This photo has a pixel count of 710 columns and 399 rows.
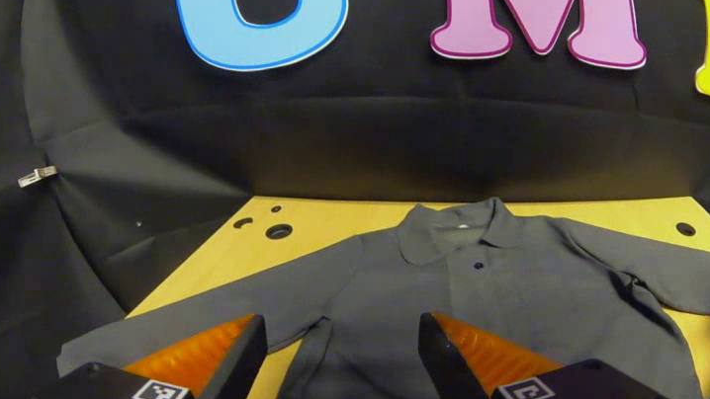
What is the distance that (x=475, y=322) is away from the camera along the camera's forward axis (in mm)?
347

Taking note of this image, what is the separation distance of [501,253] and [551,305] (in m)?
0.138

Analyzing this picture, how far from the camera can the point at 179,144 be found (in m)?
0.610

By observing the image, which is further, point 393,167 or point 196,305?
point 393,167

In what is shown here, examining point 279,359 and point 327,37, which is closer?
point 279,359

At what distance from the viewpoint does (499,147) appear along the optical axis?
485mm

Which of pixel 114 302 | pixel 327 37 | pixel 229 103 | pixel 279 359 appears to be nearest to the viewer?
pixel 279 359

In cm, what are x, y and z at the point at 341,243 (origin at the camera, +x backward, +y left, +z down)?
(-52.6, 2.2, 8.4)

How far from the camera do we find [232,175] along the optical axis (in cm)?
65.2

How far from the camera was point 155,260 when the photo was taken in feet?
2.253

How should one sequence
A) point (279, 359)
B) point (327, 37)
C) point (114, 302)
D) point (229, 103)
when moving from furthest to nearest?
point (114, 302) > point (229, 103) > point (327, 37) > point (279, 359)

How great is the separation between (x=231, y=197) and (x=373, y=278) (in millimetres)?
437

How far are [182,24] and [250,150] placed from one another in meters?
0.312

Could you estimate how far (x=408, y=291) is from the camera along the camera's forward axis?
1.360ft

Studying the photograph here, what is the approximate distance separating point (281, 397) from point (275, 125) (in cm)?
48.2

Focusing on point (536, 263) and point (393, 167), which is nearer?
point (536, 263)

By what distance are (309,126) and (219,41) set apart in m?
0.232

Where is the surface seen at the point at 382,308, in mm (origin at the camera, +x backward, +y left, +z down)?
(-390, -36, 162)

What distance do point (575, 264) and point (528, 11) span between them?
413 millimetres

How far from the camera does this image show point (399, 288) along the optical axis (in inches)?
16.66

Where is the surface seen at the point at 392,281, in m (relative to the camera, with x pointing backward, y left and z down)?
(-0.438, -0.054, 0.135)

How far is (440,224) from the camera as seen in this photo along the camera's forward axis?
533mm

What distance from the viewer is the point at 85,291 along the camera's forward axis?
21.44 inches
